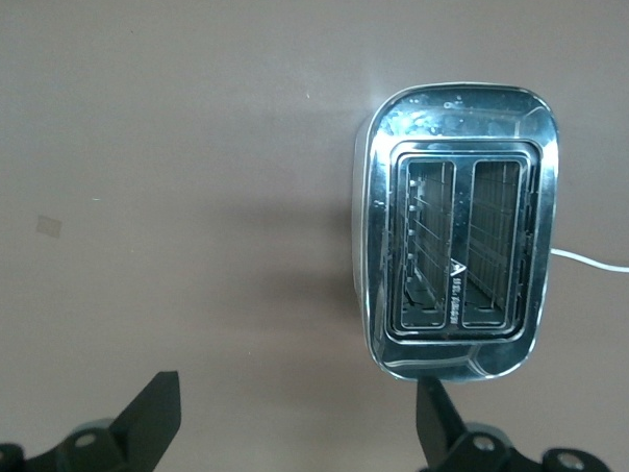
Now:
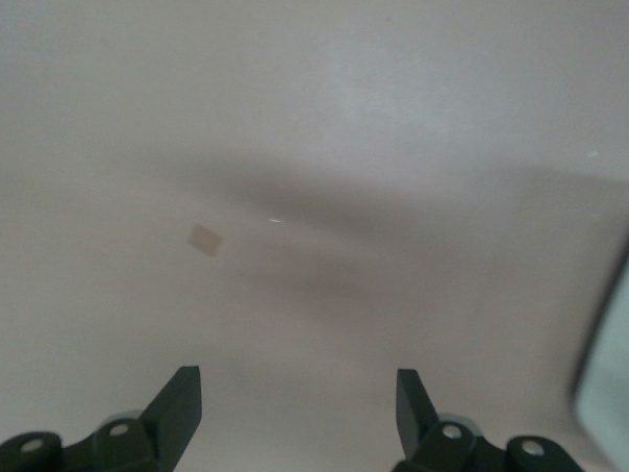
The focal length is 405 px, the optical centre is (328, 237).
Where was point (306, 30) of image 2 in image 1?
[76, 52]
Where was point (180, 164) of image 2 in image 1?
[14, 171]
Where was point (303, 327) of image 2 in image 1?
[141, 277]
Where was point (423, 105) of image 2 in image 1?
[175, 88]
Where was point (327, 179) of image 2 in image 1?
[124, 159]
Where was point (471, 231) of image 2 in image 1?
[240, 173]
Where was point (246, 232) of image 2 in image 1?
[77, 213]
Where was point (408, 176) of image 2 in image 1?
[181, 143]
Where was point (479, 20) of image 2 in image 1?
[195, 18]
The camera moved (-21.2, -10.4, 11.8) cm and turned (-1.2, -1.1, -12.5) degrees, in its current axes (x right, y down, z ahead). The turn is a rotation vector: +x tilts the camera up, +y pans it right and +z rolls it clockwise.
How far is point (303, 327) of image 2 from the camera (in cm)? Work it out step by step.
In image 1: (141, 277)
Lens distortion: small
Corrected for the turn = (141, 277) rotated by (1.2, 1.1, 12.5) degrees = (147, 228)
Shift in x = 147 − 303 = -156 px
Pixels from centre = 147 − 328 = -181 px
Depth = (focal length × move right − pixels from centre × move ahead) / shift = (405 × (-21.2) − (-181) × 11.8) / (-156) = (-8586 − (-2135.8)) / (-156) = -6450.2 / (-156) = 41.3 cm
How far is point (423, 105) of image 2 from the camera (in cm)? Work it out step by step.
In image 1: (175, 88)
Lens distortion: small
Corrected for the turn = (175, 88) rotated by (1.2, 1.1, 12.5) degrees = (219, 50)
Shift in x = 219 − 423 = -204 px
Pixels from centre = 219 − 328 = -109 px
Depth = (focal length × move right − pixels from centre × move ahead) / shift = (405 × (-21.2) − (-109) × 11.8) / (-204) = (-8586 − (-1286.2)) / (-204) = -7299.8 / (-204) = 35.8 cm
